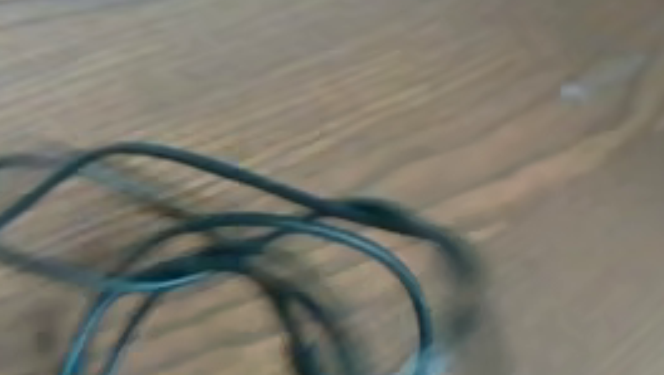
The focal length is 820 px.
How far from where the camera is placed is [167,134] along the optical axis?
14.52 inches

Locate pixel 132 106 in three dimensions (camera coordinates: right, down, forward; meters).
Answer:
(-0.092, -0.036, 0.370)

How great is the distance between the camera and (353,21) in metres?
0.46

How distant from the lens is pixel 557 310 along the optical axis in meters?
0.40

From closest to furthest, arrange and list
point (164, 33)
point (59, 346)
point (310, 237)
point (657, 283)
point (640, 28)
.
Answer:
point (59, 346) → point (310, 237) → point (164, 33) → point (657, 283) → point (640, 28)

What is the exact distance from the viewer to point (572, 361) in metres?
0.38

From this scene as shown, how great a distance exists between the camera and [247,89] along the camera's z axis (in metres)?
0.40

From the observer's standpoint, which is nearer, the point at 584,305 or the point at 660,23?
the point at 584,305

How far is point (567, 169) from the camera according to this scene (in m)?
0.46

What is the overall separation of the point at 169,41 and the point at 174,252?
0.387ft

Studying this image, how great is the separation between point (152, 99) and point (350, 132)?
99 millimetres

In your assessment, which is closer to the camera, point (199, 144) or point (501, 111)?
point (199, 144)

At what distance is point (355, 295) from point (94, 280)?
0.11 metres

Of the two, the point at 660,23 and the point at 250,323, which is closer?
the point at 250,323

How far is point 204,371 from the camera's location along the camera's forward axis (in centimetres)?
31.2

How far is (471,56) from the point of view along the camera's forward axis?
1.566ft

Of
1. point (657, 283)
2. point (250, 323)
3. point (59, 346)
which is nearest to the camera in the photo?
point (59, 346)

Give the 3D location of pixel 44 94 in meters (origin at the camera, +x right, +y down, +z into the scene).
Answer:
(-0.128, -0.041, 0.356)

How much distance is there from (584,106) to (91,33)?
0.28 metres

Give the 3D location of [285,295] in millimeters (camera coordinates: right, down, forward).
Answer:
(-20, 46, 345)

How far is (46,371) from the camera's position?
0.29 meters

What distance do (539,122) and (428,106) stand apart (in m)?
0.07

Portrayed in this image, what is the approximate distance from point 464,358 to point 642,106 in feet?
0.75
